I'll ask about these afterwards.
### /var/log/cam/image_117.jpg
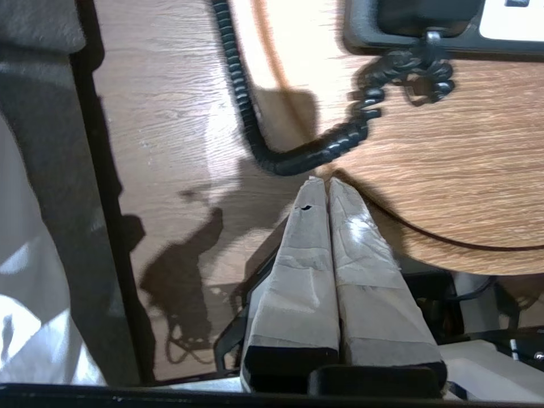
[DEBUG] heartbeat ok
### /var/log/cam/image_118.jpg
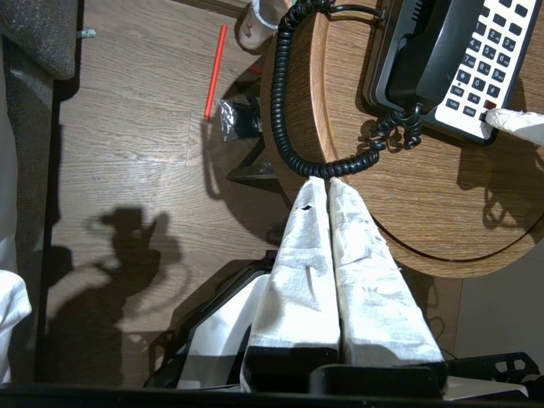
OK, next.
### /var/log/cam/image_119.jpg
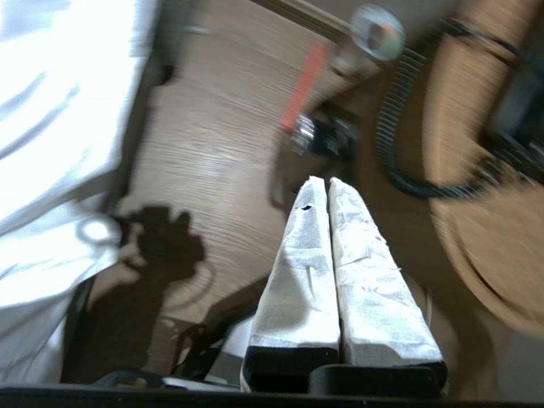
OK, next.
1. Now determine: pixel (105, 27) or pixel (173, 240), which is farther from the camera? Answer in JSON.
{"result": "pixel (173, 240)"}
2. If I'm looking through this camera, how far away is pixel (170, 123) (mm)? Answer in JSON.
{"result_mm": 843}
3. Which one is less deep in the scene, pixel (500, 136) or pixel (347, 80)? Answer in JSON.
{"result": "pixel (500, 136)"}
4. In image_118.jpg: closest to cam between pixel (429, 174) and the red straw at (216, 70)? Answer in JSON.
{"result": "pixel (429, 174)"}
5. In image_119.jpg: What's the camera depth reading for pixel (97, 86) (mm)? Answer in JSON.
{"result_mm": 310}
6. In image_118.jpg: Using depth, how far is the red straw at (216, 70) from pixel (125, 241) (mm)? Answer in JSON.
{"result_mm": 460}
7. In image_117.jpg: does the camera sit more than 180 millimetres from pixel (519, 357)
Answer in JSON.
{"result": true}
